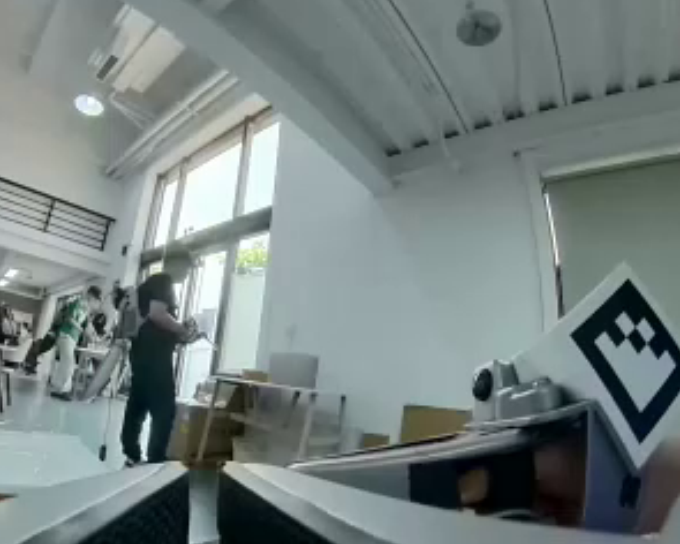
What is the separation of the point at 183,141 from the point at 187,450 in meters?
4.818

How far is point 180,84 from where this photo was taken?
483.9cm

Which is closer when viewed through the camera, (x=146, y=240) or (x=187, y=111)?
(x=187, y=111)

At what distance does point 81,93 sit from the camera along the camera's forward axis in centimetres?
480.4

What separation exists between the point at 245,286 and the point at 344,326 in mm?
1671

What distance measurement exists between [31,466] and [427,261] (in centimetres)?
256.6

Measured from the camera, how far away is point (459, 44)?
1.983 metres

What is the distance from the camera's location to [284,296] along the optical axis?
3246mm

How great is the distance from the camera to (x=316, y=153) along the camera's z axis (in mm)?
3528

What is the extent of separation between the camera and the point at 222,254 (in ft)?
14.447

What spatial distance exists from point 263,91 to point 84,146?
18.881 ft

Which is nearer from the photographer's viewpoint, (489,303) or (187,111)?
(489,303)

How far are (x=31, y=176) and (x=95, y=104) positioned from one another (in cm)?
182.7

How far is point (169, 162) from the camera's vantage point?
5.656m

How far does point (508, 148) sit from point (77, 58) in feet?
20.110

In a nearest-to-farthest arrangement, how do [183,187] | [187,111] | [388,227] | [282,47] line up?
1. [282,47]
2. [388,227]
3. [187,111]
4. [183,187]

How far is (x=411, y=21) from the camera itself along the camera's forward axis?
1784 millimetres

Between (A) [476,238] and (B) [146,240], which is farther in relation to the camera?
(B) [146,240]

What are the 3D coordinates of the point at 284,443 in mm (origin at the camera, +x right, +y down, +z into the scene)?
(-336, 1238, 2359)

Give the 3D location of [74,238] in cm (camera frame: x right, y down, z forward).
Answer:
(-490.1, -72.0, 527.0)

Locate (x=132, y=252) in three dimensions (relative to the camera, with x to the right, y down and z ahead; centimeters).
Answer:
(-353.3, -38.4, 529.9)

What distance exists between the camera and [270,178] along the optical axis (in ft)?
14.135

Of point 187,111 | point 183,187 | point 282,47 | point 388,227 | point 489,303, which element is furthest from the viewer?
point 183,187
